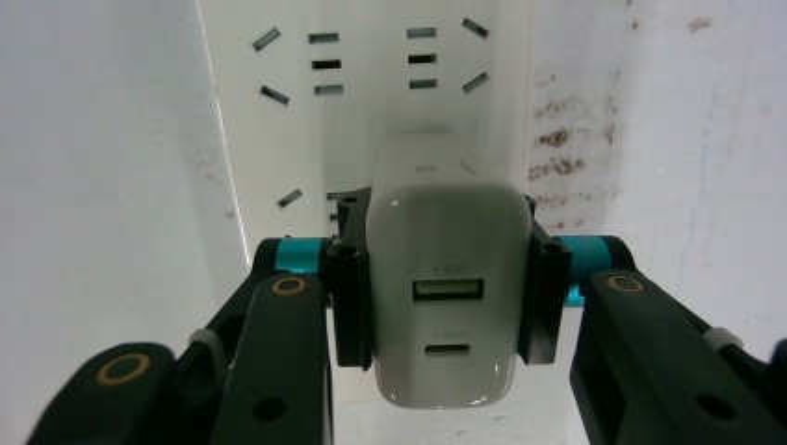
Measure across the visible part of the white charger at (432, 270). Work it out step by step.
Actual size ≈ 3.1 cm
Edge pixels: (372, 270), (524, 270)
Size in the image = 524 − 372 = 152 px
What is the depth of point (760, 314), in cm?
18.1
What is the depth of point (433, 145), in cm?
9.7
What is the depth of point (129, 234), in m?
0.144
